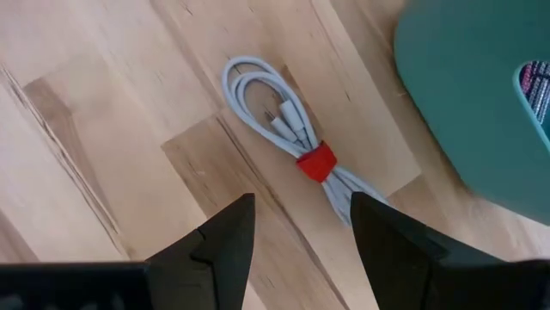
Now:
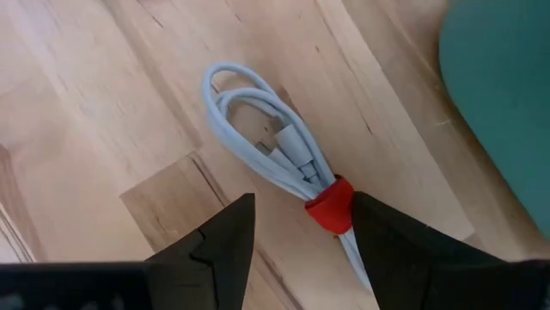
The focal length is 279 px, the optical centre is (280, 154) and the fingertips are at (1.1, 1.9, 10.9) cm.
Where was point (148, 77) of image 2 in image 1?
[180, 52]
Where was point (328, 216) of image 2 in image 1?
[313, 169]
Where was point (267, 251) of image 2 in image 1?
[273, 188]
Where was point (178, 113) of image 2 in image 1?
[204, 80]
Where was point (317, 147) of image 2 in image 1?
[307, 118]
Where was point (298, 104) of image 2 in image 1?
[296, 77]
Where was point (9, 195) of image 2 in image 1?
[71, 143]
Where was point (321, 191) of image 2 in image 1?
[308, 152]
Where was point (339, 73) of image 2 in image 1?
[326, 54]
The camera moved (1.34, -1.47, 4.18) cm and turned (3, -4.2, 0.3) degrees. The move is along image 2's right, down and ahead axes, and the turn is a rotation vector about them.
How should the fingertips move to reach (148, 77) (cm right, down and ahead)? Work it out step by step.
In image 1: (180, 52)
Lens distortion: small
With the camera's turn undone = (180, 52) rotated by (-3, 4.2, -0.3) degrees = (204, 71)
Parallax in x = 204 - 148 = 56 px
Pixels from centre = 204 - 280 = -76 px
Depth = (focal length × move right - pixels from centre × move ahead) / parallax = (279 × 1.34 - (-76) × 4.18) / 56 = (373.86 - (-317.68)) / 56 = 691.54 / 56 = 12.3 cm
Right of the camera = (x - centre x) × depth / focal length = (148 - 280) × 12.3 / 279 = -5.8 cm
Down from the camera = (y - centre y) × depth / focal length = (77 - 154) × 12.3 / 279 = -3.4 cm
From the fingertips = (right, down, depth) - fingertips = (-5.8, -3.4, 12.3) - (1.1, 1.9, 10.9) = (-6.9, -5.3, 1.4) cm
If I closed now, would that point be between the fingertips? no
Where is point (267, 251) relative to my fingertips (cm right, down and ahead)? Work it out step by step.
In image 1: (273, 188)
Lens distortion: small
With the camera's turn undone = (273, 188) rotated by (-3, 4.2, -0.3) degrees = (294, 203)
Parallax in y = 203 - 251 = -48 px
Pixels from centre = 203 - 154 = 49 px
Depth = (focal length × move down - pixels from centre × move ahead) / parallax = (279 × (-1.47) - 49 × 4.18) / (-48) = (-410.13 - 204.82) / (-48) = -614.95 / (-48) = 12.8 cm
Right of the camera = (x - centre x) × depth / focal length = (267 - 280) × 12.8 / 279 = -0.6 cm
Down from the camera = (y - centre y) × depth / focal length = (251 - 154) × 12.8 / 279 = 4.5 cm
From the fingertips = (right, down, depth) - fingertips = (-0.6, 4.5, 12.8) - (1.1, 1.9, 10.9) = (-1.7, 2.6, 1.9) cm
If I closed now, would that point be between the fingertips? no
